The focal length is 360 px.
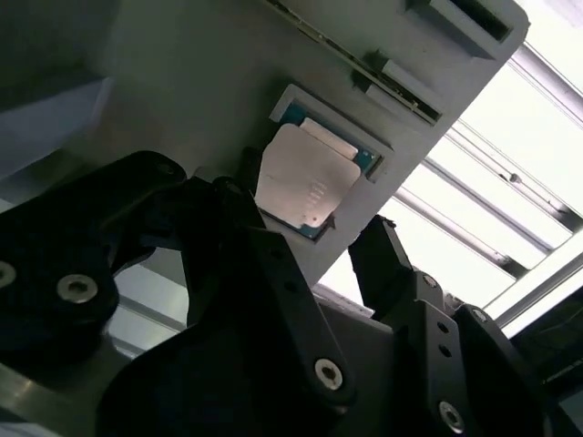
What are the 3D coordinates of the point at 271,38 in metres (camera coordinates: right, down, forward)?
(-0.008, -0.075, 0.151)

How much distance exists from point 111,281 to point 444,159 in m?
0.17

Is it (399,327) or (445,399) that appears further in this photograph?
(399,327)

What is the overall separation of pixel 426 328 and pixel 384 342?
1.1 centimetres

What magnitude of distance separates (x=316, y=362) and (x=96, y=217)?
5.5 cm

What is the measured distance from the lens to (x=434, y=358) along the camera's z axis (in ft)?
0.26

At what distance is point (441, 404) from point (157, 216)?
80mm

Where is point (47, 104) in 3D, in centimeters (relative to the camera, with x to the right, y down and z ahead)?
(-8.4, -3.9, 12.3)

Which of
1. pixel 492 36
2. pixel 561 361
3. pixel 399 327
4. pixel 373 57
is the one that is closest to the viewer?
pixel 399 327

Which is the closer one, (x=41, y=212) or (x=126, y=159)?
(x=41, y=212)

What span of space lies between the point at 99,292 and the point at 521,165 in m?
0.20

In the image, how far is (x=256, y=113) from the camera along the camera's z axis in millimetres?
166

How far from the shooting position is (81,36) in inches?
5.97

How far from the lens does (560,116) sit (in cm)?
17.2

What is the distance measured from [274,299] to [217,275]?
0.095 ft

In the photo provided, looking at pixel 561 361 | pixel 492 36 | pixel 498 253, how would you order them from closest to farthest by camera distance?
pixel 492 36 → pixel 498 253 → pixel 561 361

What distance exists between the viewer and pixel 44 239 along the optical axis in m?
0.07

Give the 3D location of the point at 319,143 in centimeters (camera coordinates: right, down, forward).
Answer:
(1.3, -3.2, 15.8)

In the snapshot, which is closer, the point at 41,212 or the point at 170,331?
the point at 41,212

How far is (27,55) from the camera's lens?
156mm

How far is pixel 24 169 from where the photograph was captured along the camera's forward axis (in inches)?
7.22

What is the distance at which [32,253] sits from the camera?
0.06 meters

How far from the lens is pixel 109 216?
79 mm
